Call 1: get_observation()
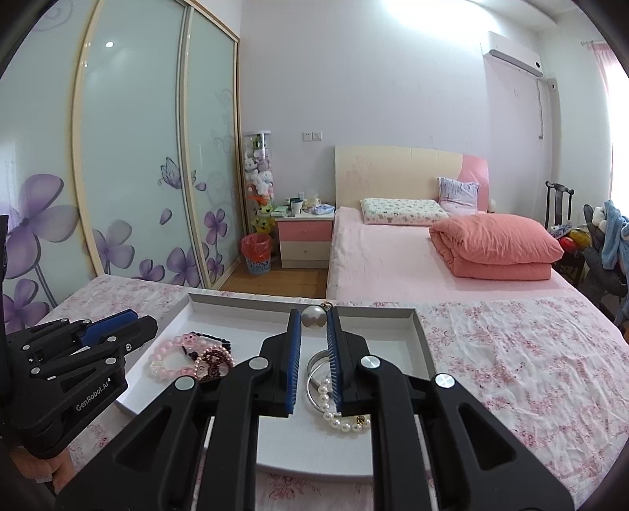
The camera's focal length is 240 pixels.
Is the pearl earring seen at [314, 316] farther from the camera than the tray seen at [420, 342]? No.
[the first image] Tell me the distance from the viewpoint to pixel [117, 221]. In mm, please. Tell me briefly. It's roughly 839 millimeters from the lens.
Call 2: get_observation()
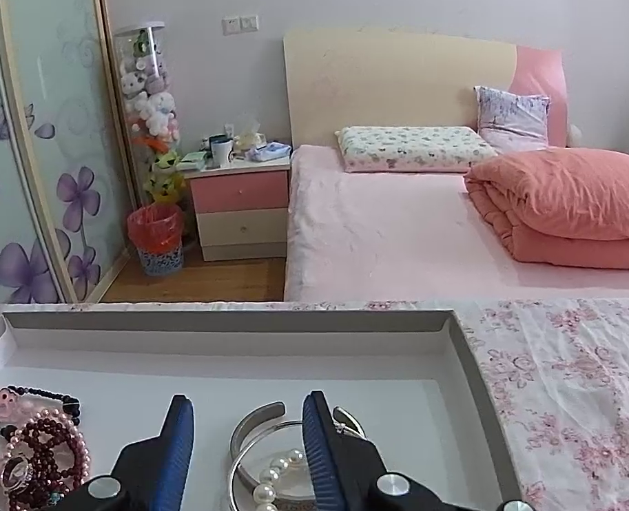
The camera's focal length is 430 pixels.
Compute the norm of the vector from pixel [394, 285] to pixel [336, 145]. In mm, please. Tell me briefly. About 1221 millimeters apart.
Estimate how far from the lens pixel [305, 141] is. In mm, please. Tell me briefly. Roughly 2019 millimeters.
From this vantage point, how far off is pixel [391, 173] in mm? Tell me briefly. Close to 1643 millimeters.
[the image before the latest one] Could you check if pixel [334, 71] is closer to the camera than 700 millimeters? No.
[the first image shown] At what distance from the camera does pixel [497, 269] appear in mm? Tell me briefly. 895 millimeters.
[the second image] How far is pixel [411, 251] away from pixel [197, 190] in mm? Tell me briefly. Just about 1127 millimeters.
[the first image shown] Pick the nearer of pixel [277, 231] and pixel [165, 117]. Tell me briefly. Pixel [165, 117], it seems.
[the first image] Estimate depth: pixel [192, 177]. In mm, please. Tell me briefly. 1408 millimeters.
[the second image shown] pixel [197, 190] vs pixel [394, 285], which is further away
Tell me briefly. Pixel [197, 190] is deeper.
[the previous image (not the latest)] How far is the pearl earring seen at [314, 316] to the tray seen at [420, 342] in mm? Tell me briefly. Just about 185 millimeters.
